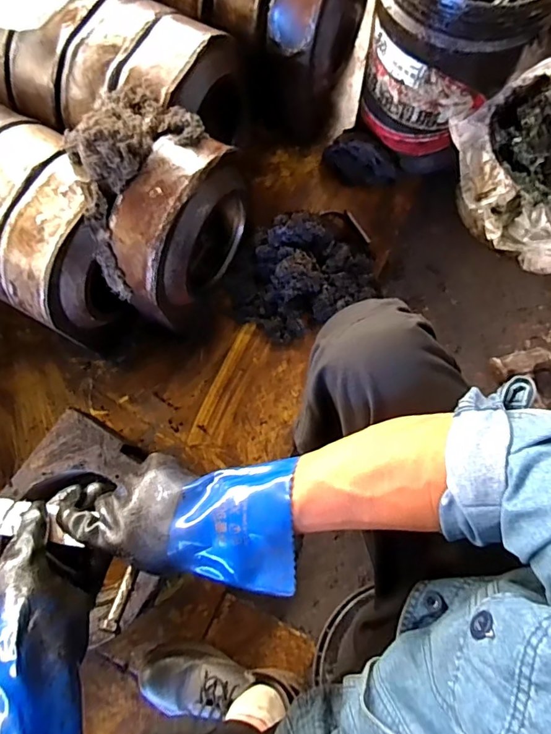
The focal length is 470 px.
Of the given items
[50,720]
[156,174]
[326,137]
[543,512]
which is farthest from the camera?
[326,137]

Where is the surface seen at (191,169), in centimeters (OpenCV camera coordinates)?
(-12.6, -29.7, 70.5)

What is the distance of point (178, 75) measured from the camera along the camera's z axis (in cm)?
71.2

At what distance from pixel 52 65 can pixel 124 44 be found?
128 millimetres

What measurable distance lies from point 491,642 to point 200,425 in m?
0.67

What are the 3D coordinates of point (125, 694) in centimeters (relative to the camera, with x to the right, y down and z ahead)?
(-24.6, 53.9, 77.0)

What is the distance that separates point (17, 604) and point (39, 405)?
57.3 cm

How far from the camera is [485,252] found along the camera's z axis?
98.1 cm

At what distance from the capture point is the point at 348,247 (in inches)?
36.17

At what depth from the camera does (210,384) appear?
90.4cm

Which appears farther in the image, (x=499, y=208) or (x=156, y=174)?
(x=499, y=208)

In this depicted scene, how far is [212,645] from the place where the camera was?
78.7cm

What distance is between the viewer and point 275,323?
910 millimetres

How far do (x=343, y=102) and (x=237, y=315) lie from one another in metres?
0.56

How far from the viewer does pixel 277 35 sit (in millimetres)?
834

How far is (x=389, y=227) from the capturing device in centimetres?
98.4

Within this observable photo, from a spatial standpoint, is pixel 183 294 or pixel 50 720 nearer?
pixel 50 720

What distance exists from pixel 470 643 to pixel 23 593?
35.6 cm

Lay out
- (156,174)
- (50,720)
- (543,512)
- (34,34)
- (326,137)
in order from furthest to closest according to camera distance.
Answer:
(326,137) → (34,34) → (156,174) → (50,720) → (543,512)

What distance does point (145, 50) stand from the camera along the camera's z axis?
733 millimetres

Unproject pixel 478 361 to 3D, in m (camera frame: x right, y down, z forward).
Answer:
(0.391, -0.011, 0.902)

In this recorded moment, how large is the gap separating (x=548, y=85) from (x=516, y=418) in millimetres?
815

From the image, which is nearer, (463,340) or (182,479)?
(182,479)
